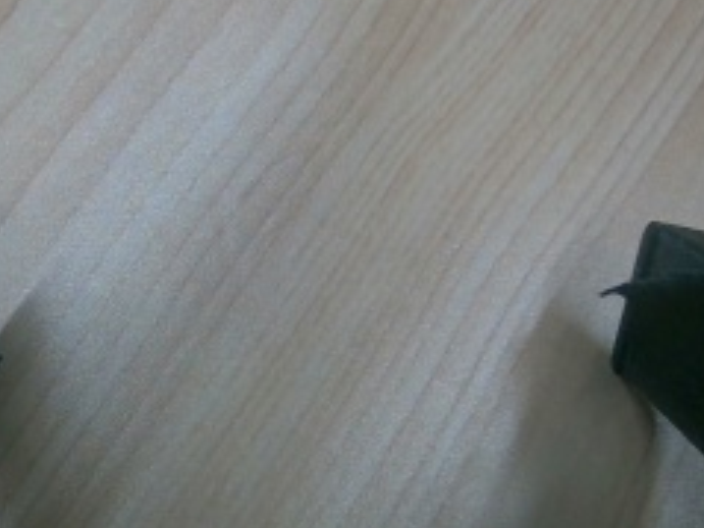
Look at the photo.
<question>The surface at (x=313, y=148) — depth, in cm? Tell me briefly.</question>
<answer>The surface at (x=313, y=148) has a depth from the camera of 11.0 cm.</answer>
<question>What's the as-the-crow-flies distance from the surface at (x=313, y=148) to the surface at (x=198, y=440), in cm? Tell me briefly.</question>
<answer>The distance from the surface at (x=313, y=148) to the surface at (x=198, y=440) is 5.2 cm.</answer>
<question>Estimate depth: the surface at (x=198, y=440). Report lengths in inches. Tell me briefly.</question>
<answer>Relative to the camera, the surface at (x=198, y=440) sits at a depth of 3.5 in.</answer>
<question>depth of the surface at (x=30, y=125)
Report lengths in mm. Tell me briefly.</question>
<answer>The camera sees the surface at (x=30, y=125) at a depth of 104 mm.</answer>
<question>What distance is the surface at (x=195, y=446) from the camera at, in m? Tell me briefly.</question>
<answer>The estimated depth of the surface at (x=195, y=446) from the camera is 0.089 m.</answer>
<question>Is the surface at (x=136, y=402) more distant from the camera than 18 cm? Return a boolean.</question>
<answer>false</answer>
